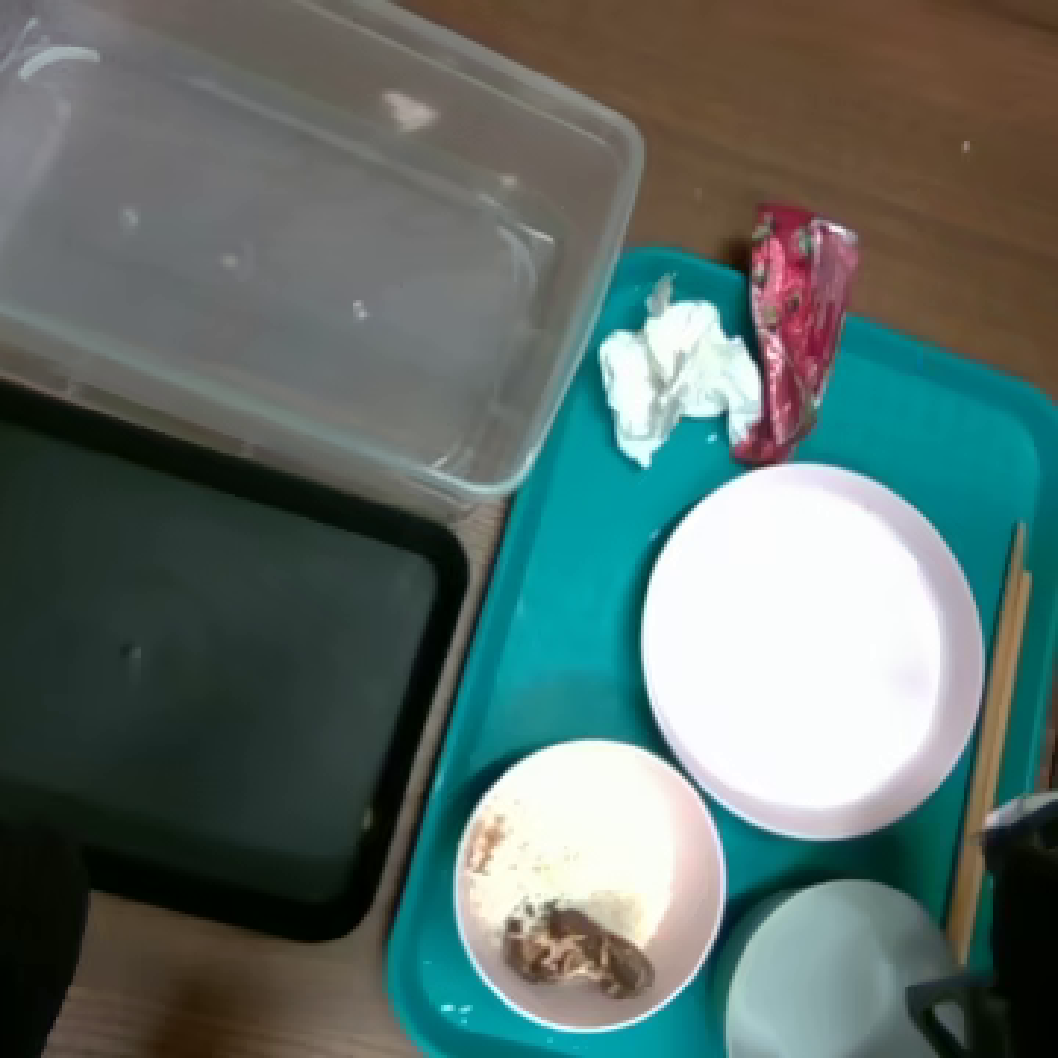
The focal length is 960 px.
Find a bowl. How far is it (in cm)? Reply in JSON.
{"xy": [589, 836], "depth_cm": 44.2}
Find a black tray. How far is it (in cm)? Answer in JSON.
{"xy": [86, 630], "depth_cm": 42.5}
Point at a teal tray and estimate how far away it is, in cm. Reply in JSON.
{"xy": [936, 424], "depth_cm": 53.6}
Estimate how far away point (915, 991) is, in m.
0.42
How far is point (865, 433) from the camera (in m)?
0.53
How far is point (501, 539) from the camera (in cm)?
46.9
